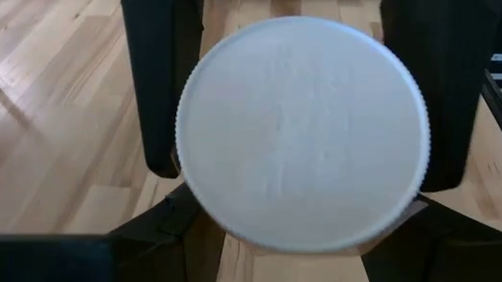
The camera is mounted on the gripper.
Q1. With the gripper opened to 10 centimetres, will the white cap at (x=303, y=133) fit between the fingers? Answer yes or no.
A1. Yes.

Q2. Give the depth of the white cap at (x=303, y=133) relative to the camera.
A2. Roughly 5.9 centimetres.

